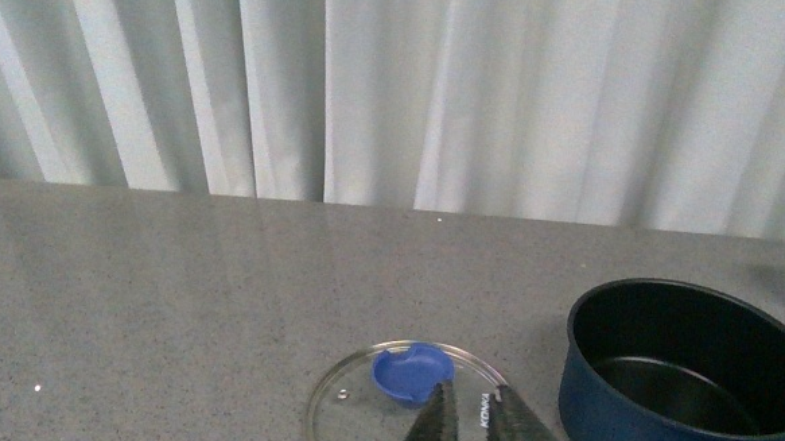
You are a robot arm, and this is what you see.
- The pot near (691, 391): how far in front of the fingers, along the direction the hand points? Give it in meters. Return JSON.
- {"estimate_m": 0.272}
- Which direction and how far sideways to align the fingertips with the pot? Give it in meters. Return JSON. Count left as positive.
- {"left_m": -0.224}
